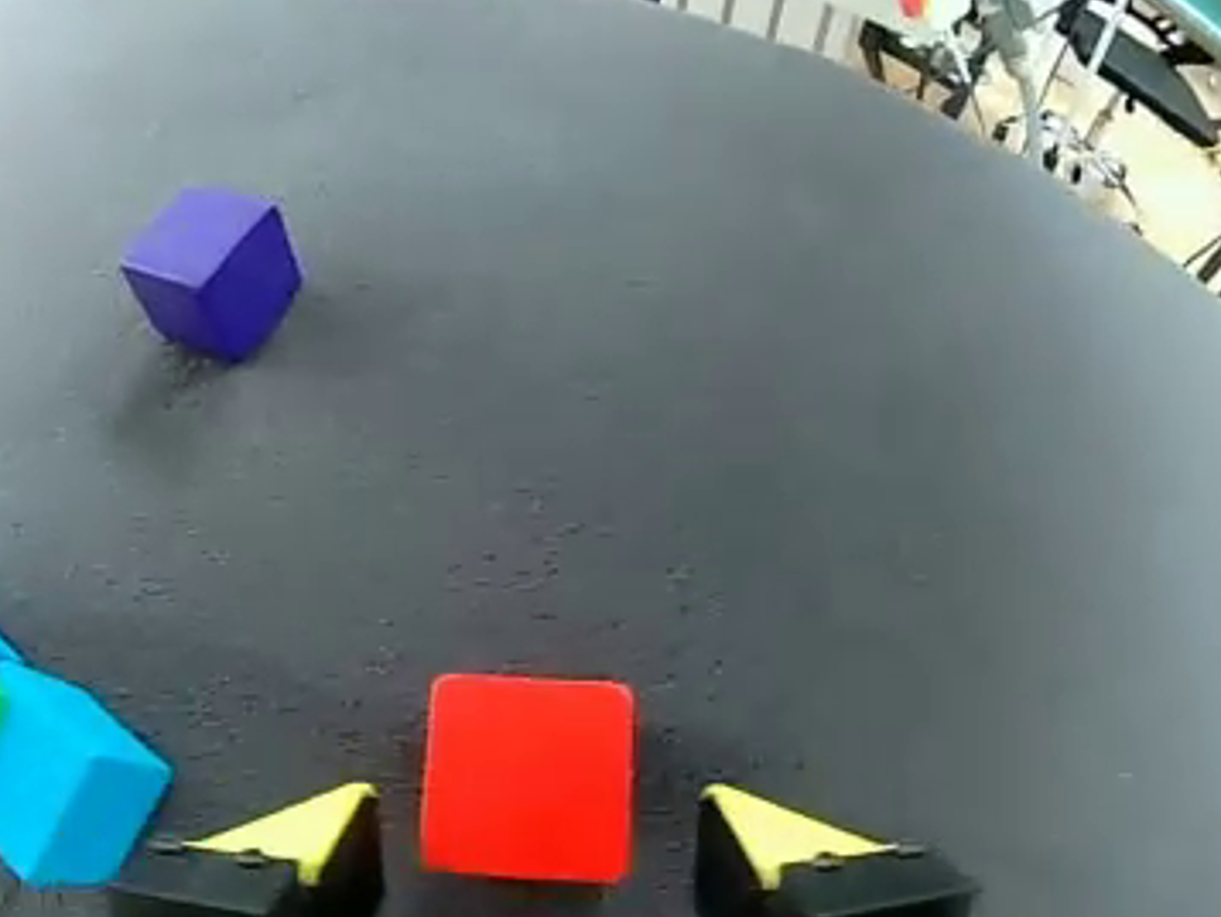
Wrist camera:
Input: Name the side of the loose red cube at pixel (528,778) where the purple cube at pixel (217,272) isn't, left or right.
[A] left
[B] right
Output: [B] right
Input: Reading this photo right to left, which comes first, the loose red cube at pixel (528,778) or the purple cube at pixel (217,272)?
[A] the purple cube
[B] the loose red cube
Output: [B] the loose red cube
